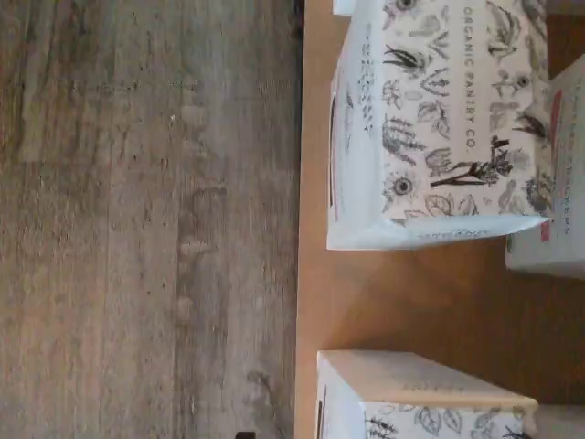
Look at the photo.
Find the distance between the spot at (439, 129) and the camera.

20.3 cm

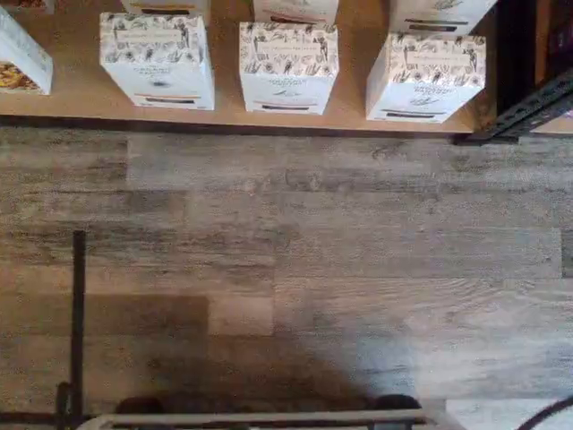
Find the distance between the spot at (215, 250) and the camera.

89.1 cm

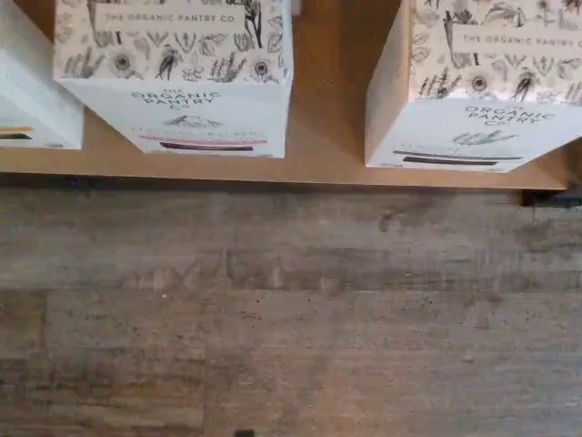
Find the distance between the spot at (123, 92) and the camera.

29.9 cm

